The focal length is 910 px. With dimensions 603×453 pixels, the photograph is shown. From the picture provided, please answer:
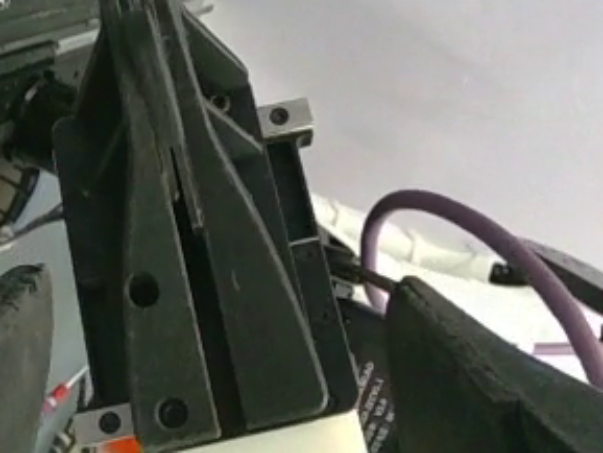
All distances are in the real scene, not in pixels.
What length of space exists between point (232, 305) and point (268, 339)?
0.013 m

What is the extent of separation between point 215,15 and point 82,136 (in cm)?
61.7

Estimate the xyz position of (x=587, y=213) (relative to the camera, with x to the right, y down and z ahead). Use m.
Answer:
(0.243, -0.012, 0.793)

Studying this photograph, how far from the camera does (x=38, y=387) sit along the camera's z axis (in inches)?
5.38

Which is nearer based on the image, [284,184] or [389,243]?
[284,184]

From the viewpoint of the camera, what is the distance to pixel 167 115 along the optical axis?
206 mm

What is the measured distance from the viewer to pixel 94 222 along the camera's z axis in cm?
25.4

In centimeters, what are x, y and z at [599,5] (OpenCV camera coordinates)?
(23.5, -17.6, 72.4)

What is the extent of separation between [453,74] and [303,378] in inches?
23.28

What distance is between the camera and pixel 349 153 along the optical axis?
0.849 m

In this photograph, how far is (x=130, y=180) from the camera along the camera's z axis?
0.701 ft

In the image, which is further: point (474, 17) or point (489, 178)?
point (489, 178)

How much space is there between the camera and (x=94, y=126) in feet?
0.832

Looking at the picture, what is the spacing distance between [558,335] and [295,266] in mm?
274

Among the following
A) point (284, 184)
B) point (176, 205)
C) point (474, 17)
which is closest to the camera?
point (176, 205)

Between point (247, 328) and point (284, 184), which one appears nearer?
point (247, 328)

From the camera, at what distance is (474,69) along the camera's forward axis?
77.8 cm

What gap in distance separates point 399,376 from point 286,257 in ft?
0.372

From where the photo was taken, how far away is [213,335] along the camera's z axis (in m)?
0.236

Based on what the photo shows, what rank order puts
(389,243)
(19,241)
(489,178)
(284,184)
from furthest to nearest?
1. (489,178)
2. (19,241)
3. (389,243)
4. (284,184)

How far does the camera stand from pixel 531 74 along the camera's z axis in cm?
76.3

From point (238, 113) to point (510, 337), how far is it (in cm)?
26.5

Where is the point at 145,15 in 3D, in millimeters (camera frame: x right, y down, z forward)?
(-34, -46, 194)
